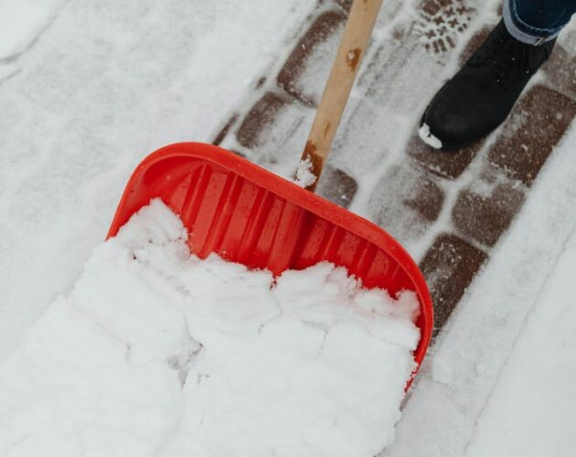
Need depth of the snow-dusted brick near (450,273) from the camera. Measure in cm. approx. 138.6 cm
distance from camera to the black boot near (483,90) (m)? approx. 1.422 m
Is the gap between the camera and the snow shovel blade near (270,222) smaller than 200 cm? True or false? true
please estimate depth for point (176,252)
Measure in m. approx. 1.266 m
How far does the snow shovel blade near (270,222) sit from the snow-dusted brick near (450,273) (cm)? approx. 29.6 cm
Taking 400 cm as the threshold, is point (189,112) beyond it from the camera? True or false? false
